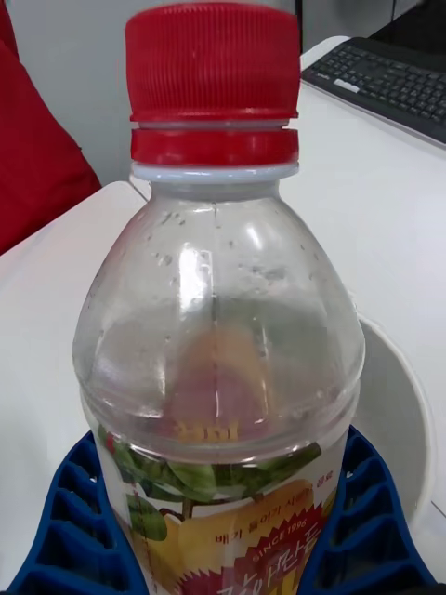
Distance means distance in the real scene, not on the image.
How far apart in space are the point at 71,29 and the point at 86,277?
0.94m

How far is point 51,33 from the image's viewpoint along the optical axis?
108.1 cm

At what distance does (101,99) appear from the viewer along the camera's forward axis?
125.3 centimetres

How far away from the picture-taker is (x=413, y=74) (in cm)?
69.8

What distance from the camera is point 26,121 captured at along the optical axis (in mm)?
665

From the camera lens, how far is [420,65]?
71.0 centimetres

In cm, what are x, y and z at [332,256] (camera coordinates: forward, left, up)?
(55.4, -17.1, 6.7)

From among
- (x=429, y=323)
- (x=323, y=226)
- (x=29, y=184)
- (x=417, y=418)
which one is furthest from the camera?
(x=29, y=184)

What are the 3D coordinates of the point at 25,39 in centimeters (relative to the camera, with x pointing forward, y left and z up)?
(106.5, 57.1, 77.0)

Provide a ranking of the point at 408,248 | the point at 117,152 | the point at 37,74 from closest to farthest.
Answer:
1. the point at 408,248
2. the point at 37,74
3. the point at 117,152

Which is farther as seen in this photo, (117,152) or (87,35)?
(117,152)

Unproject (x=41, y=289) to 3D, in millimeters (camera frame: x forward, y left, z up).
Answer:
(639, 312, 19)

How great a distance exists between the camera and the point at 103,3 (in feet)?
3.61

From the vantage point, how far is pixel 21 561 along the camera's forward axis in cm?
43.6

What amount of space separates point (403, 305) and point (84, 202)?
60.7 centimetres

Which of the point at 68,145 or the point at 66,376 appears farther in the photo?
the point at 68,145

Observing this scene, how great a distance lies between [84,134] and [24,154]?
69.0 centimetres

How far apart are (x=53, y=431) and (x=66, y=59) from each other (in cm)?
115.1

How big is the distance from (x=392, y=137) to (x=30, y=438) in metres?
0.77

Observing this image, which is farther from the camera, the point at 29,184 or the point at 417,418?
the point at 29,184

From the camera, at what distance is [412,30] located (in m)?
1.82

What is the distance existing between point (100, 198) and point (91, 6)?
79.3 cm

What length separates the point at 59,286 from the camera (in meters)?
0.64
